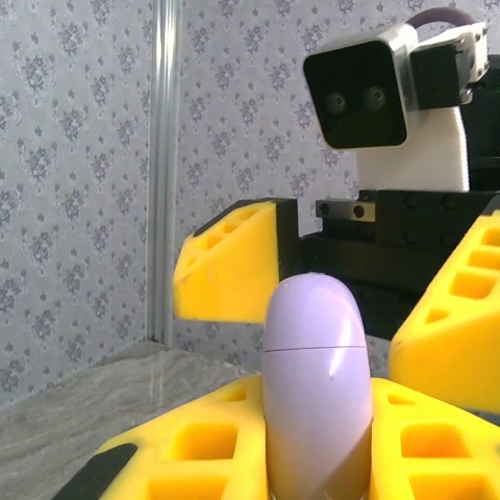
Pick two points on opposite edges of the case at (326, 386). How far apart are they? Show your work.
True span ≈ 1.9 cm
Opposite edges: (263, 386), (371, 386)
Span in the image = 371 - 263 = 108 px
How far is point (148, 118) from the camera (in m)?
0.822
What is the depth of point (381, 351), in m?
0.776
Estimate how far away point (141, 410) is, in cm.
62.6
